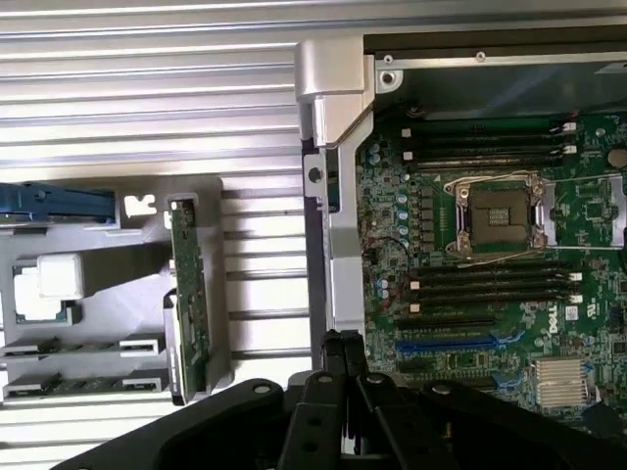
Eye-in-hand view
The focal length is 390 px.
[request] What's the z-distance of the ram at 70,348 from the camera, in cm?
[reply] 37
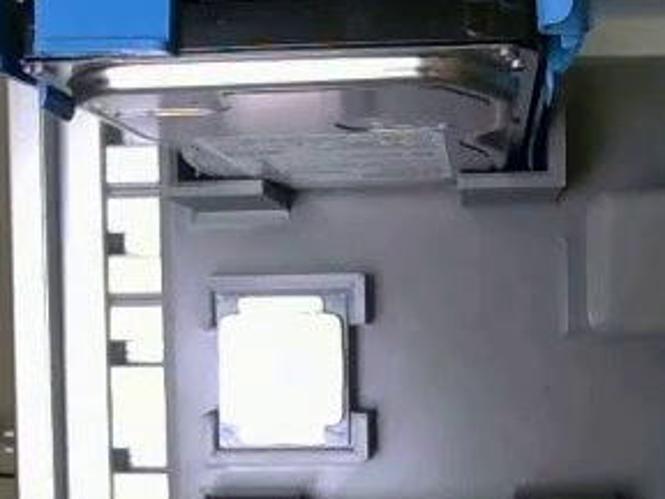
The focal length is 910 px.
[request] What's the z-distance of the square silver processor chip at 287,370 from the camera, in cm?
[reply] 30
